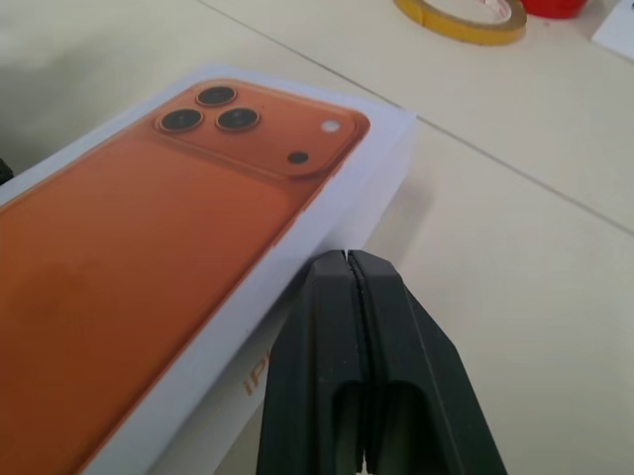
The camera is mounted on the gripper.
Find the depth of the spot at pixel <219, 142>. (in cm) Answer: Depth: 12.1 cm.
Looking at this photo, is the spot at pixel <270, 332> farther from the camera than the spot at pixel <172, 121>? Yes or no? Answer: No
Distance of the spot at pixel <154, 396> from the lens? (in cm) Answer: Around 6.9 cm.
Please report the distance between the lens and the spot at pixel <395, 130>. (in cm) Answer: About 12.0 cm from the camera.
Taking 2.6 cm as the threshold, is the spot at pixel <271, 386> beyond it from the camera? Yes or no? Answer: Yes
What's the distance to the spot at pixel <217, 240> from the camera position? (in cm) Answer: I'd say 9.3 cm.
